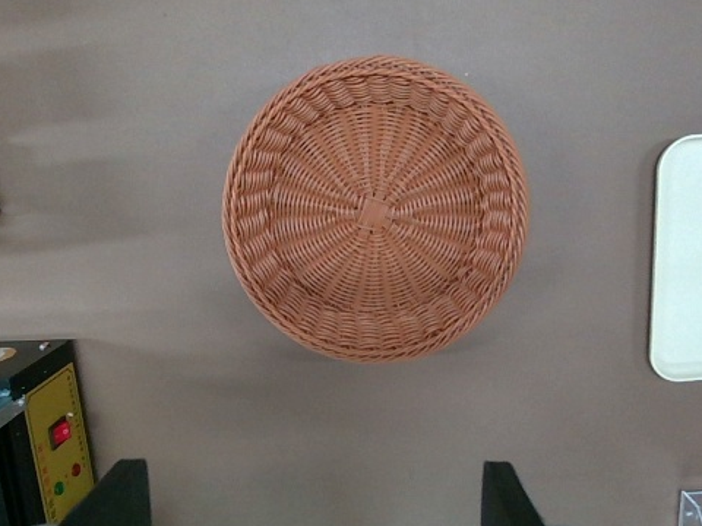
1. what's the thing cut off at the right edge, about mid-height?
It's a white, shallow tray-like item with rounded corners.
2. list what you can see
A round woven basket, part of a white tray-like item, a black and yellow device with a red switch, two dark gripper fingers, and a bit of something clear at the bottom right, all over a grey surface.
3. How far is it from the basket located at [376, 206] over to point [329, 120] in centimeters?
9.8
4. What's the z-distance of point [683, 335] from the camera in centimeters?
61.1
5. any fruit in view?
No, there's no fruit in view.
